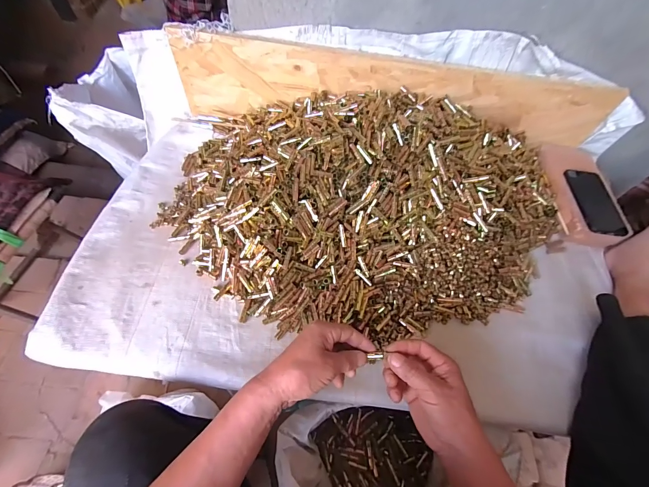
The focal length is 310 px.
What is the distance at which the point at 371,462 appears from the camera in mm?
504

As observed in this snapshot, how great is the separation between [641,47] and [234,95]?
2.540 feet

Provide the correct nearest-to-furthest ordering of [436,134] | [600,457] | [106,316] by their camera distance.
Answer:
[600,457], [106,316], [436,134]

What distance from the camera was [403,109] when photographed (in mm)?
577

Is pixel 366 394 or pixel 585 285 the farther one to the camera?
pixel 585 285

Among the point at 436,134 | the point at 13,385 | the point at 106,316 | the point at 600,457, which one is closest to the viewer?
the point at 600,457

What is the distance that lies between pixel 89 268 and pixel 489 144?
2.436 ft

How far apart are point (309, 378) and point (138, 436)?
20.3 centimetres

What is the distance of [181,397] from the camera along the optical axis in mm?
704

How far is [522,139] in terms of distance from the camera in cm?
69.3

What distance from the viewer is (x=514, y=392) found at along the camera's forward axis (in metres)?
0.481

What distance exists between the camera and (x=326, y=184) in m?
0.554

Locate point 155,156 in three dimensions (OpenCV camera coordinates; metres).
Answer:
(-0.382, -0.197, 0.707)

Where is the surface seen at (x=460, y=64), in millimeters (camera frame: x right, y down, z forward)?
(263, -345, 604)

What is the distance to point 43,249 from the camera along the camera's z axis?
103.6cm

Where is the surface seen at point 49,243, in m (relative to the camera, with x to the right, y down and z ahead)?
(-0.911, -0.001, 1.039)

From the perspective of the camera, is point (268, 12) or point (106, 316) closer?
point (106, 316)

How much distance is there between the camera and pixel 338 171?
550mm

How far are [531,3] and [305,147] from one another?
0.445 metres

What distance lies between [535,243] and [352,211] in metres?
0.374

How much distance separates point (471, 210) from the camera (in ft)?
1.819

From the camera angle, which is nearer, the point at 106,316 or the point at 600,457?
the point at 600,457

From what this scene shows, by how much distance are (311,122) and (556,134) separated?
1.773ft
